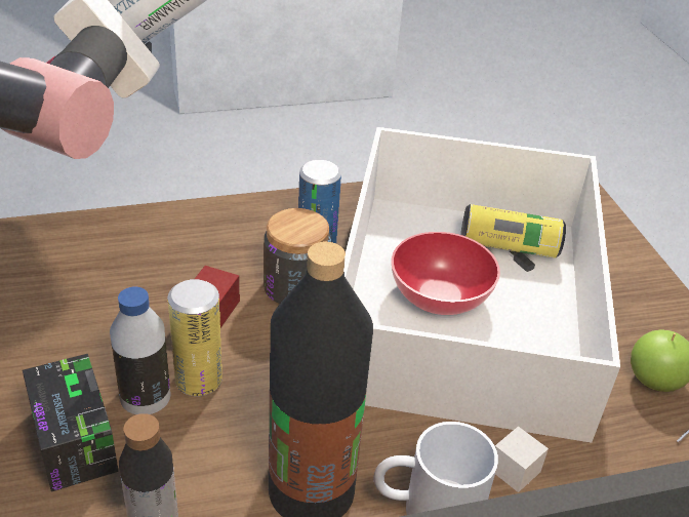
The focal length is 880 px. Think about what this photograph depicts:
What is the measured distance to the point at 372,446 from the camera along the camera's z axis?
0.941 meters

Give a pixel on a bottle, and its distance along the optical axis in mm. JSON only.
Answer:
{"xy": [139, 354], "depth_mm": 895}

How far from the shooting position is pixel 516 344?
3.515 feet

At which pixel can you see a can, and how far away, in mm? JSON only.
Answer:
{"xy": [196, 336], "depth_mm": 915}

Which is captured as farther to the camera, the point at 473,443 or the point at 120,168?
the point at 120,168

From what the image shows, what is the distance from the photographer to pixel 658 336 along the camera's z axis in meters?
1.007

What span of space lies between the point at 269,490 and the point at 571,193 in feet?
2.032

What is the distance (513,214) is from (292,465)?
1.715ft

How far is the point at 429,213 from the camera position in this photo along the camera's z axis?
126.8 centimetres

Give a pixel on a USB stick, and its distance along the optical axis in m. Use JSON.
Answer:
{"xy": [522, 261], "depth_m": 1.181}

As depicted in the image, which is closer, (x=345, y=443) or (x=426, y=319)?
(x=345, y=443)

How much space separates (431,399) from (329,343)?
287 mm

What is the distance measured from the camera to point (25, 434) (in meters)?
0.924

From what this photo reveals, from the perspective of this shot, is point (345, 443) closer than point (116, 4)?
Yes

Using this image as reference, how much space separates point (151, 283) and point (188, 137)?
1714 mm

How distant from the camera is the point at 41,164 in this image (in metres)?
2.602

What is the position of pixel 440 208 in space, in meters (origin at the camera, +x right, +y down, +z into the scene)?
(0.140, -0.073, 1.279)

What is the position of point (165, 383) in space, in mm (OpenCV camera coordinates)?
(-194, 135, 947)

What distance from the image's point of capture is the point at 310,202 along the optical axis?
1.107 metres

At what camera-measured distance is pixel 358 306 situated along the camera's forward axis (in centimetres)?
72.6
